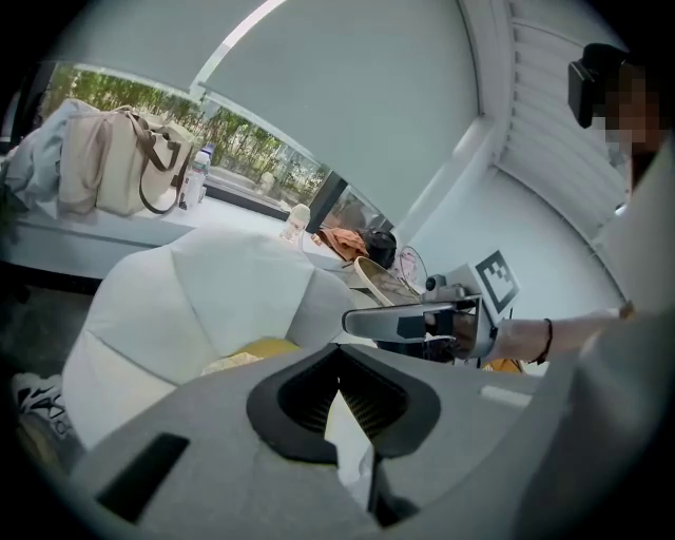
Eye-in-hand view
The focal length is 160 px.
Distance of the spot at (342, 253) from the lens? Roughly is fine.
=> Depth: 105 cm.
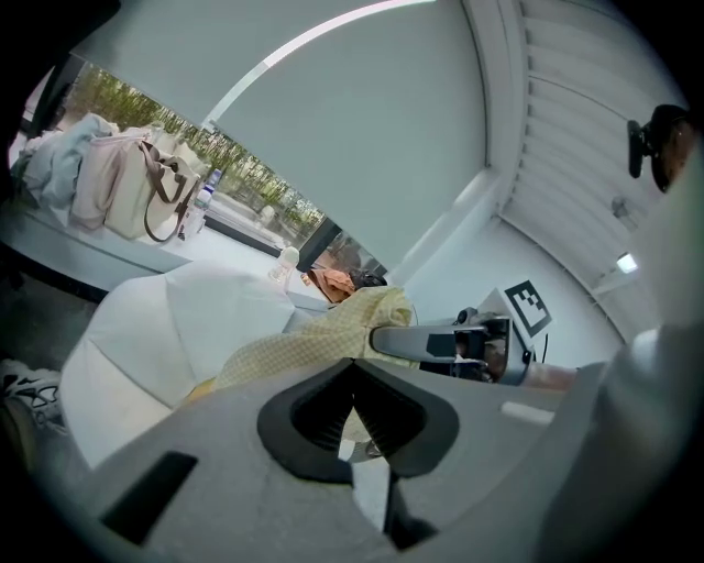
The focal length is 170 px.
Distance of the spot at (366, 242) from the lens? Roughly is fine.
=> Depth: 125 cm.
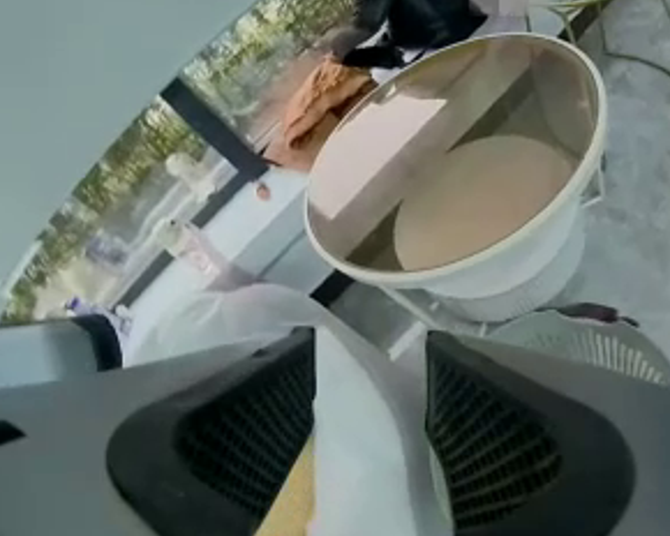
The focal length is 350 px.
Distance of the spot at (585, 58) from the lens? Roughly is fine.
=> Depth: 42 cm.
